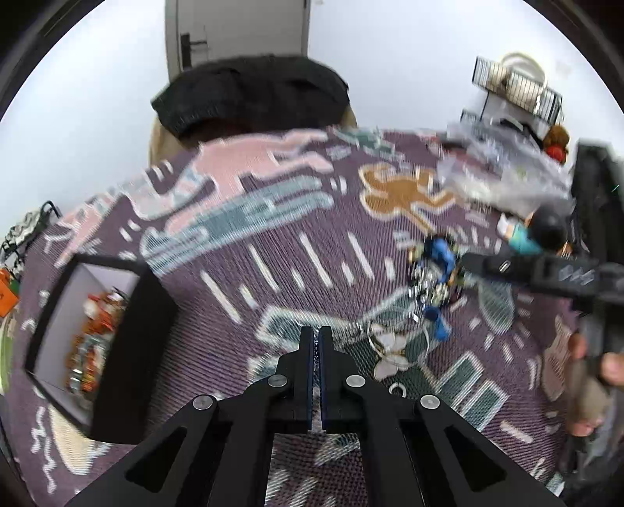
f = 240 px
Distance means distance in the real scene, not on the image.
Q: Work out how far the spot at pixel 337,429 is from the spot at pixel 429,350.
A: 0.125 m.
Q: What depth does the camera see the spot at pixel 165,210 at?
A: 0.246 m.
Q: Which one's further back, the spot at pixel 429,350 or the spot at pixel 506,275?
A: The spot at pixel 429,350.
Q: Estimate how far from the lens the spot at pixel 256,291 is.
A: 0.186 m.
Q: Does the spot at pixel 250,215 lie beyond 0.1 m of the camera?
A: Yes.
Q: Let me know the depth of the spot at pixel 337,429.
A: 0.066 m.
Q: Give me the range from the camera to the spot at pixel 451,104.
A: 0.618 m.
